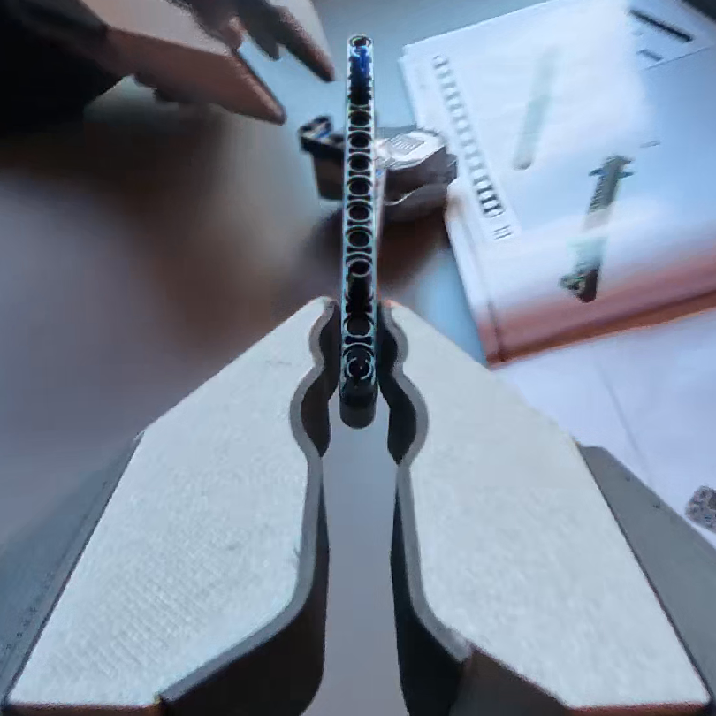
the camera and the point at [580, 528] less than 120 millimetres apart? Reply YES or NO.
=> YES.
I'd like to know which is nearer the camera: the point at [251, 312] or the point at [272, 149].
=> point at [251, 312]
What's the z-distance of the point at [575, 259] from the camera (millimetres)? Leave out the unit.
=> 222
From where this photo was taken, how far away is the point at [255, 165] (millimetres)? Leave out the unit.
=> 327
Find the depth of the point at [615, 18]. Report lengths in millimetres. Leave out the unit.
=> 314
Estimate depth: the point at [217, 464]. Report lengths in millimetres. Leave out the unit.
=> 91
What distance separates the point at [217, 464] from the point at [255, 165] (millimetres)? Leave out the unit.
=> 258
